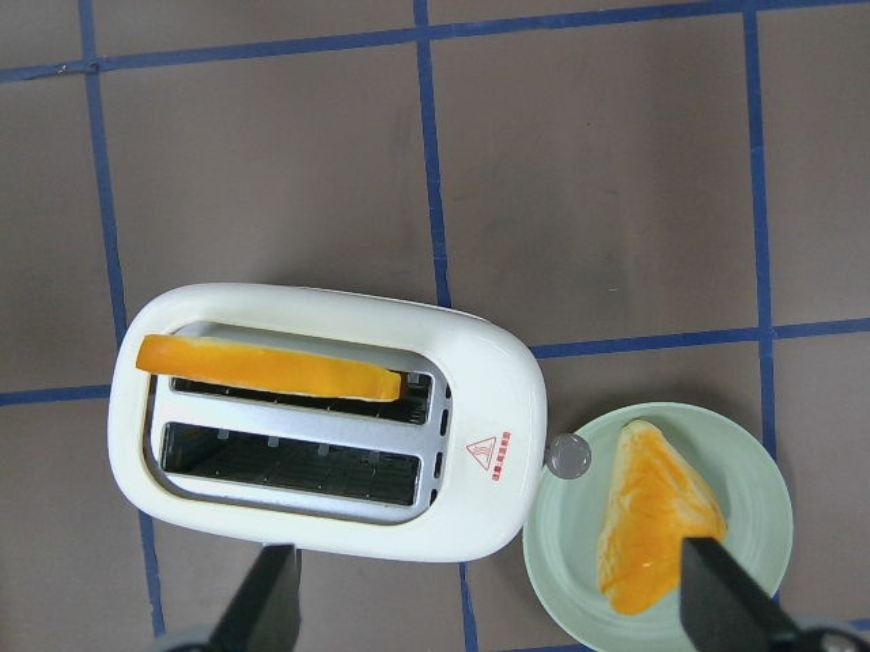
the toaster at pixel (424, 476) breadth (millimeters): 131
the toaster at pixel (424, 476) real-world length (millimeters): 219
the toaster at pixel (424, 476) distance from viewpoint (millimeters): 319
